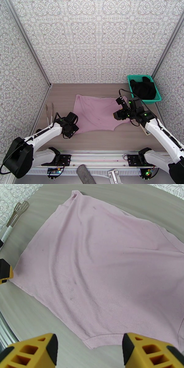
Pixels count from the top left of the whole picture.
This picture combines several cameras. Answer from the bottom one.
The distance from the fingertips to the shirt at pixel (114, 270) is 21.7 cm.
